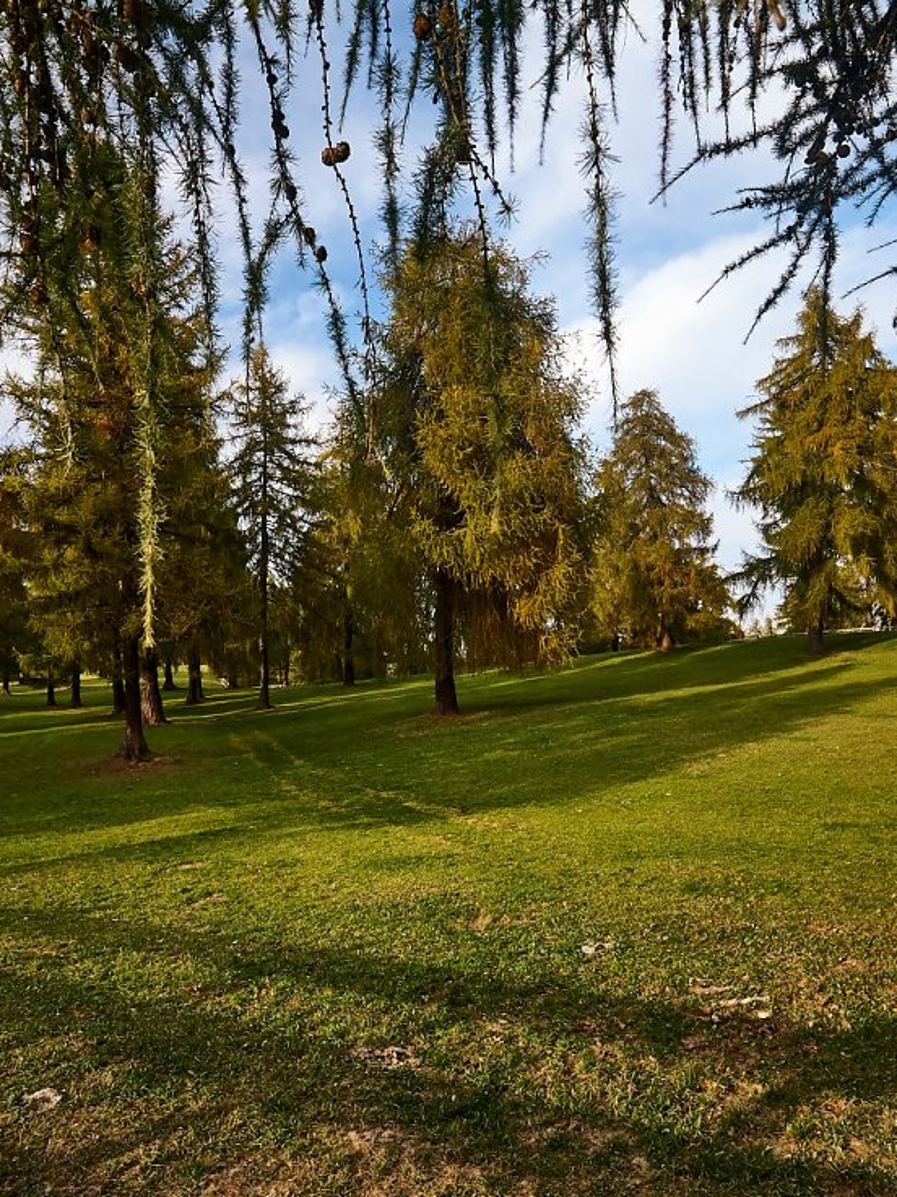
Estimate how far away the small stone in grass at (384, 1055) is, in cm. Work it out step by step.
Endpoints: (353, 1057), (415, 1055)
Actual size: about 33.0 cm
Size in pixels = sqrt((415 - 353)^2 + (1057 - 1055)^2) = 62 px
Focal length: about 770 px
Depth = focal length * actual size / size in pixels = 770 * 33.0 / 62 = 409.8 cm
